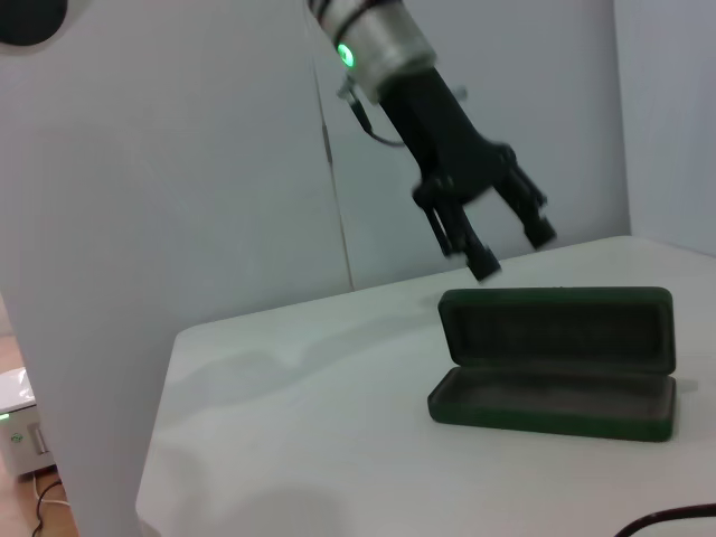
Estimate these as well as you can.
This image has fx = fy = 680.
(1) How far does the case at pixel x=559, y=358 sit from the spot at x=347, y=463? Measure in m. Answer in JSON.
Solution: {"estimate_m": 0.18}
(2) Find the distance between the case at pixel x=559, y=358 and the camera. Measure in m. Answer in JSON.
Solution: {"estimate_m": 0.52}
(3) From the camera, how far is the white panel at pixel x=147, y=167? Measure in m. Answer in JSON.
Solution: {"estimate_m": 0.80}
(4) How far is the white panel at pixel x=147, y=167 away from the spot at x=497, y=408? Measure in m. Answer in JSON.
Solution: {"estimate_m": 0.52}
(5) Tell me if the spot at x=511, y=480 is nearer to the camera than 1m. Answer in JSON.
Solution: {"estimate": true}
(6) Say which is nearer to the lens: the spot at x=273, y=431 or the spot at x=238, y=45. Answer in JSON.
Solution: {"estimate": "spot at x=273, y=431"}
